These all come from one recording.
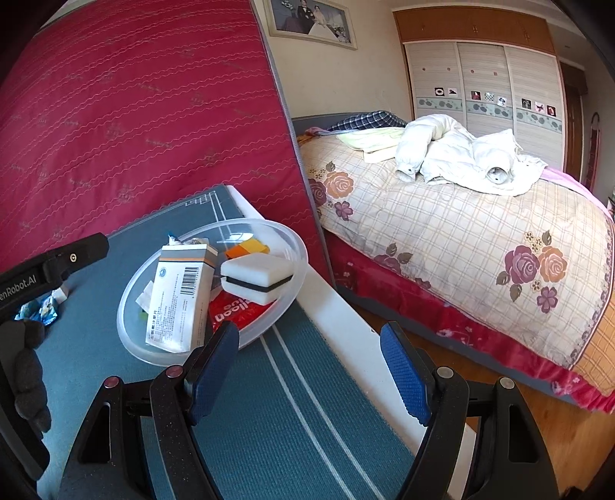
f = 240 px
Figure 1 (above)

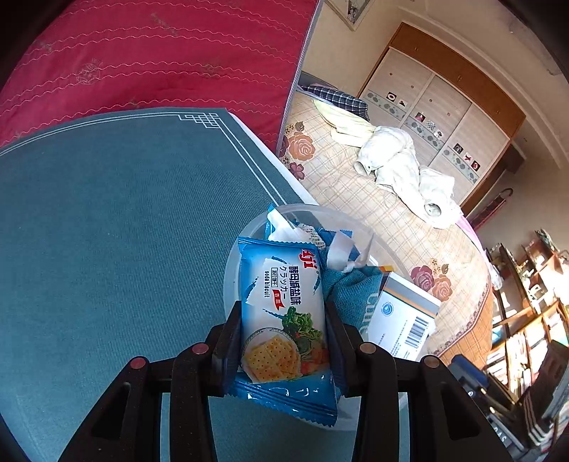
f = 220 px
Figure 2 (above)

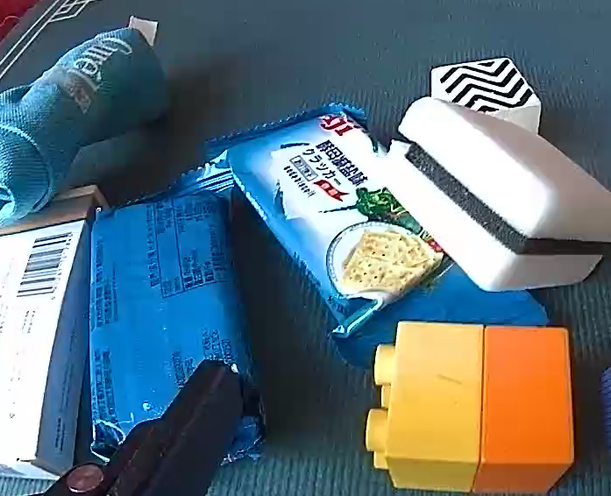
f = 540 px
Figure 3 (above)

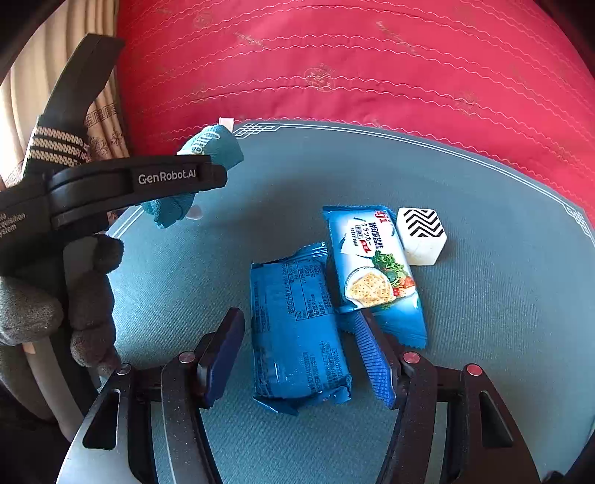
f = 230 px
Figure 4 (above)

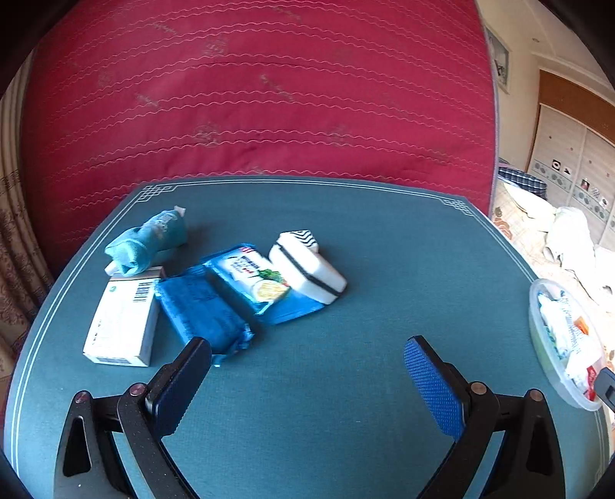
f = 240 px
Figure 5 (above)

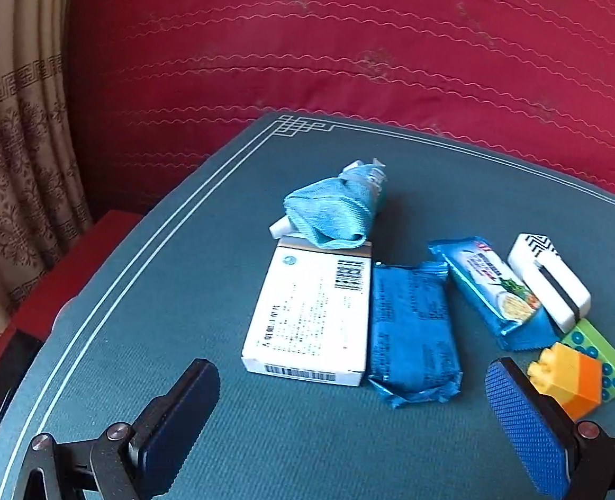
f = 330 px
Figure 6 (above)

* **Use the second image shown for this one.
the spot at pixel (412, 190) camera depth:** 0.834m
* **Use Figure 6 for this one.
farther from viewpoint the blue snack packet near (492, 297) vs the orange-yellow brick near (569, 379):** The blue snack packet
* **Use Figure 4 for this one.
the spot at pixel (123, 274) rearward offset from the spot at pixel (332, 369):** 0.078m
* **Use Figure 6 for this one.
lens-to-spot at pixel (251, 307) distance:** 0.211m
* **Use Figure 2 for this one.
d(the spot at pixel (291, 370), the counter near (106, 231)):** 0.191m
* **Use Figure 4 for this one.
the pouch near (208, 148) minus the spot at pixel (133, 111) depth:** -0.384m
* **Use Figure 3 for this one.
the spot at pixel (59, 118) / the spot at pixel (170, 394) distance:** 0.101m
